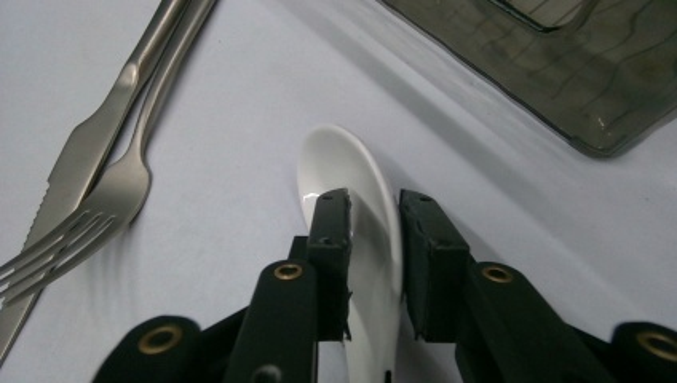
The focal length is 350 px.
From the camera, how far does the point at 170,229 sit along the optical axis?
0.124 metres

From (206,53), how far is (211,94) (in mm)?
24

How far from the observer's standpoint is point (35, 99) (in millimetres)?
159

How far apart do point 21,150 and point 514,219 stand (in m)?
0.199

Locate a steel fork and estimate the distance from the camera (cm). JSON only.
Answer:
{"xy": [112, 198], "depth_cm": 13.1}

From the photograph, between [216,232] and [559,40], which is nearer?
[559,40]

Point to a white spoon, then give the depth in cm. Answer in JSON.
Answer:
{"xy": [352, 163], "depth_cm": 9.7}

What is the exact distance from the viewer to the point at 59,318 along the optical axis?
11.7cm

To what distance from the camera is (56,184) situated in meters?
0.137

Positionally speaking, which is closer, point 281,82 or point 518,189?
point 518,189

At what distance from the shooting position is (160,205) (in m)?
0.128

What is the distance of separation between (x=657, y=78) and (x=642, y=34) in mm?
13

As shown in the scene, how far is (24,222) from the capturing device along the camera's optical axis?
134 mm

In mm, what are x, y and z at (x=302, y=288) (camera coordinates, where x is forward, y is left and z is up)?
(62, 6, -17)

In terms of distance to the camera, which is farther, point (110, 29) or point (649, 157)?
point (110, 29)

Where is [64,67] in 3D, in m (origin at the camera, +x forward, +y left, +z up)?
(0.165, 0.131, 0.059)

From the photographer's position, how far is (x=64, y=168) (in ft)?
0.456

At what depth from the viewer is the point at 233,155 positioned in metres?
0.132

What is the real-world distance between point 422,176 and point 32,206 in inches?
5.97
